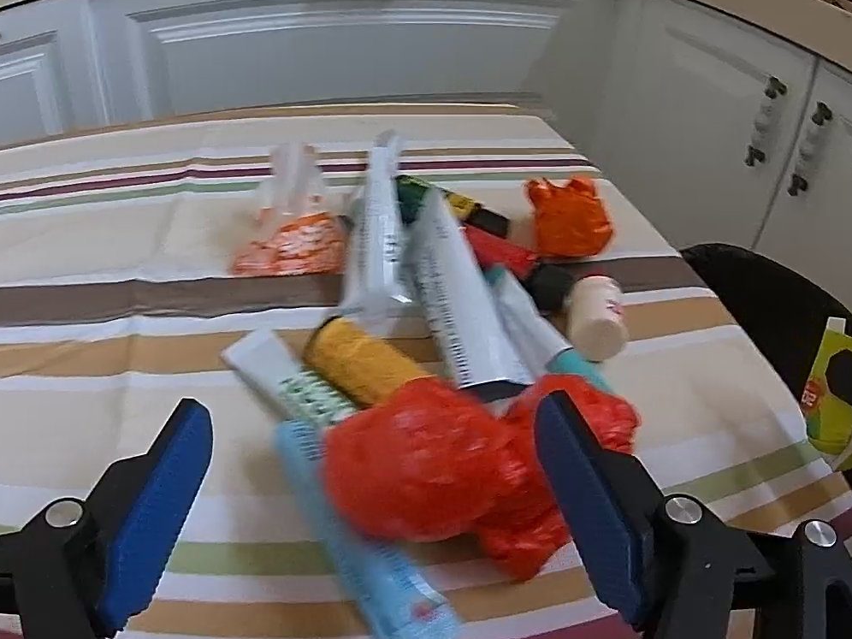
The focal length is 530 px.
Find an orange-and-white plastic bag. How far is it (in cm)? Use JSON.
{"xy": [300, 239], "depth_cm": 26.0}
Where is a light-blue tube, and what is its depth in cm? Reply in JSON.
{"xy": [409, 617], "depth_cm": 12.6}
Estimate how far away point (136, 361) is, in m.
0.21
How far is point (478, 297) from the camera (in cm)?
20.7
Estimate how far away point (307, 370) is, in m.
0.20
